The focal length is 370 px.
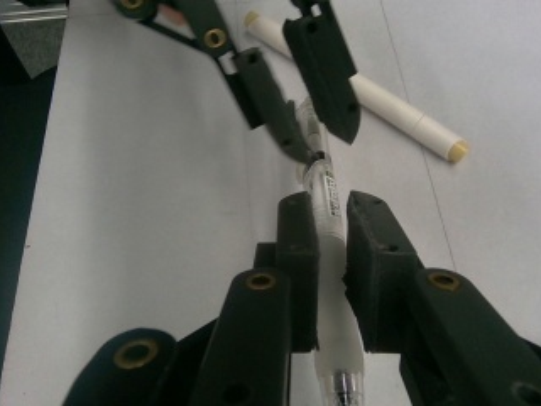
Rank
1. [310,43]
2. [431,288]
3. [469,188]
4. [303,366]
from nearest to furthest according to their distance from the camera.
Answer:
[431,288]
[310,43]
[303,366]
[469,188]

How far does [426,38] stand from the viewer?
21.4 cm

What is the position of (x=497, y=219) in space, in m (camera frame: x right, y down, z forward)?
(0.110, 0.008, 0.169)

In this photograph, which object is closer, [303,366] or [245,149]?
[303,366]

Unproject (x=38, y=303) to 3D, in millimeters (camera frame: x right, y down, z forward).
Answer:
(-104, 45, 171)

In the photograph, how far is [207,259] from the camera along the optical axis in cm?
17.3

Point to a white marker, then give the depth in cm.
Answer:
(379, 102), 19.3 cm

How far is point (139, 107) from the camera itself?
0.684 ft

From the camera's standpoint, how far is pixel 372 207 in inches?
3.59

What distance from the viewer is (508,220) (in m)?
0.169

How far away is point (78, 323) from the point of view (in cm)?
16.7

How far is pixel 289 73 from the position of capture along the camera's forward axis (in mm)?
210

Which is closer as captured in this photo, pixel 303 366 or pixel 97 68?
pixel 303 366

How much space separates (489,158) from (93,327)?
0.677ft

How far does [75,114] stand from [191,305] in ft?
0.417

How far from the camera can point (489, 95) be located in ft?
0.643

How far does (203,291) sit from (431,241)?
0.355ft

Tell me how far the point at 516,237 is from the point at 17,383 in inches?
9.02

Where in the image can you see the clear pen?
(328, 254)
